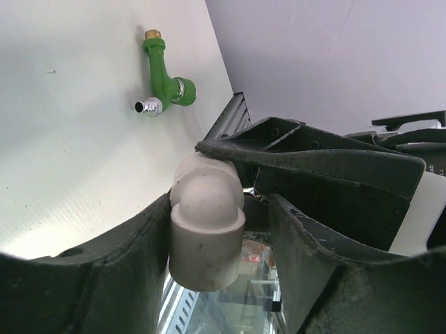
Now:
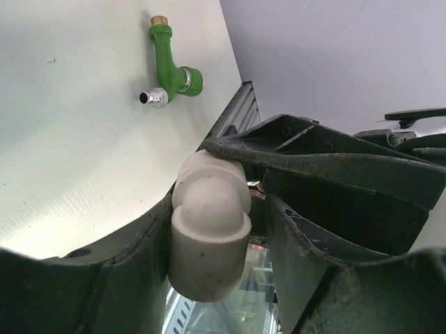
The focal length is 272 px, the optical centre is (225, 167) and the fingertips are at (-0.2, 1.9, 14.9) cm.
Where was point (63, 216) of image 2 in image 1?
[63, 220]
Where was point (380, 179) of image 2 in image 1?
[363, 172]
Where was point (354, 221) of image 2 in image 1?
[342, 213]
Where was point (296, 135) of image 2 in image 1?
[284, 135]
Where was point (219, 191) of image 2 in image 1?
[214, 187]
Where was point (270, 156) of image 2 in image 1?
[260, 155]
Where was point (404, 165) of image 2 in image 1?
[384, 158]
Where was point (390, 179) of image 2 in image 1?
[371, 169]
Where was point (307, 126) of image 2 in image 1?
[294, 127]
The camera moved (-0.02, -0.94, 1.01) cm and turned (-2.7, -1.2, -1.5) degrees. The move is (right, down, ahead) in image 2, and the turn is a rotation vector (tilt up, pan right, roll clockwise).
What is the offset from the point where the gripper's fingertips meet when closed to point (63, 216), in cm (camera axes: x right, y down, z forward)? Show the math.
Same point in image 1: (63, 220)
Lens distortion: small
Without the rotation = (63, 220) rotated by (2.7, 1.2, 1.5) degrees = (71, 202)
Shift in y = 202 - 216 = -14 px
Pixels from centre = 202 - 167 = 35 px
Depth = (focal length * move down - pixels from centre * move ahead) / shift = (272 * (-0.94) - 35 * 1.01) / (-14) = (-255.68 - 35.35) / (-14) = -291.03 / (-14) = 20.8 cm
Right of the camera = (x - centre x) * depth / focal length = (63 - 225) * 20.8 / 272 = -12.4 cm
Down from the camera = (y - centre y) * depth / focal length = (216 - 167) * 20.8 / 272 = 3.7 cm
From the fingertips = (right, down, depth) - fingertips = (-12.4, 3.7, 20.8) - (-0.2, 1.9, 14.9) = (-12.2, 1.8, 5.9) cm
Between the fingers? no
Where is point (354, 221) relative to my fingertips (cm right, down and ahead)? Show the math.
Same point in image 1: (342, 213)
Lens distortion: small
Without the rotation = (342, 213) rotated by (2.7, 1.2, 1.5) degrees = (347, 203)
Shift in y = 203 - 221 = -18 px
Pixels from centre = 203 - 167 = 36 px
Depth = (focal length * move down - pixels from centre * move ahead) / shift = (272 * (-0.94) - 36 * 1.01) / (-18) = (-255.68 - 36.36) / (-18) = -292.04 / (-18) = 16.2 cm
Right of the camera = (x - centre x) * depth / focal length = (354 - 225) * 16.2 / 272 = 7.7 cm
Down from the camera = (y - centre y) * depth / focal length = (221 - 167) * 16.2 / 272 = 3.2 cm
From the fingertips = (right, down, depth) - fingertips = (7.7, 3.2, 16.2) - (-0.2, 1.9, 14.9) = (7.9, 1.3, 1.3) cm
Between the fingers? no
